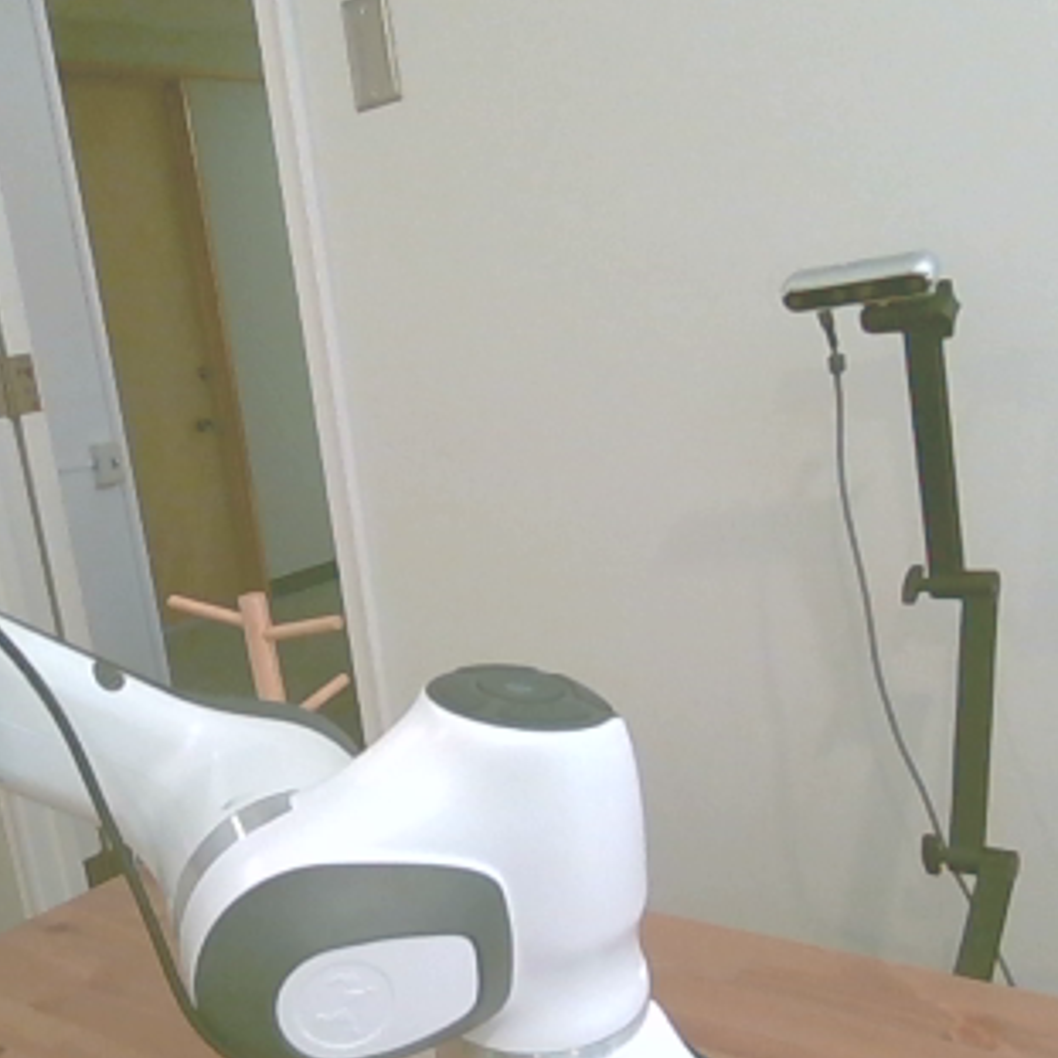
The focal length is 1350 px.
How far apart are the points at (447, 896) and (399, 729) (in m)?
0.063
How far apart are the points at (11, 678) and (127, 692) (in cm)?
4.7
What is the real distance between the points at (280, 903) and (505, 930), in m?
0.080
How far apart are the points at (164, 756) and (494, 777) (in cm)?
15.0
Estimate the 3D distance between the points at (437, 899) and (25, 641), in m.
0.184
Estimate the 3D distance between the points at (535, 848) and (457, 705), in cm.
5.6
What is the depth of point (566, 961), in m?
0.483
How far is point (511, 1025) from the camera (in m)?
0.493
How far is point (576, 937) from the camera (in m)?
0.479
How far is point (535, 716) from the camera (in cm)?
46.2
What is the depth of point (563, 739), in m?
0.462
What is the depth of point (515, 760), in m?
0.457
